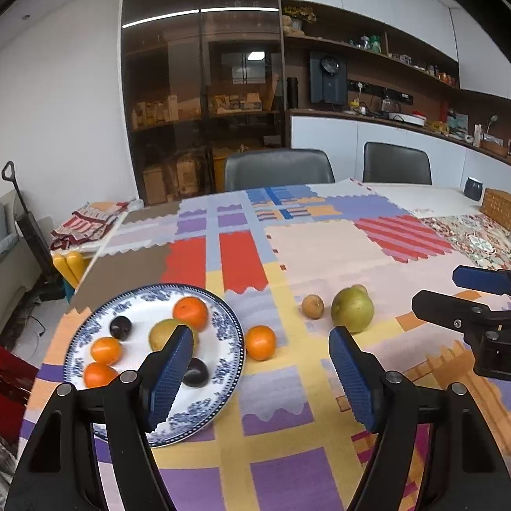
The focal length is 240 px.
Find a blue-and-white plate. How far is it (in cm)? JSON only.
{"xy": [229, 333], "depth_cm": 24.6}
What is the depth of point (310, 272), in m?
0.346
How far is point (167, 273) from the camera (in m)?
0.358
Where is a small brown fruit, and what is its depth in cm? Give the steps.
Location: (312, 307)
Endpoints: (312, 294), (312, 319)
Size in pixels = 319 - 294 = 25 px
Real size ≈ 2.9 cm
Distance from the camera = focal length * real size / size in pixels = 240 * 2.9 / 25 = 27.8 cm
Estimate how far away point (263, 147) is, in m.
1.268
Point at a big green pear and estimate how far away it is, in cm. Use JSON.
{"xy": [352, 309], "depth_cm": 23.1}
